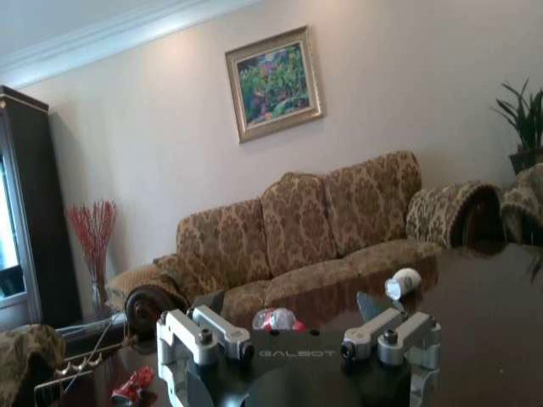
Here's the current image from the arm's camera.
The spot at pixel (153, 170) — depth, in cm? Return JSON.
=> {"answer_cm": 269}
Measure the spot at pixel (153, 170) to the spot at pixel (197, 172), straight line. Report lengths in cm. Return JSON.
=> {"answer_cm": 44}
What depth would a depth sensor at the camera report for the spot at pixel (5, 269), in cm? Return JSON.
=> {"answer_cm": 235}
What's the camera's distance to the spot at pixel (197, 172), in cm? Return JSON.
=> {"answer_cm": 266}
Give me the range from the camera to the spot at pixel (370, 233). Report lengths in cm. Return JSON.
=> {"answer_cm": 213}
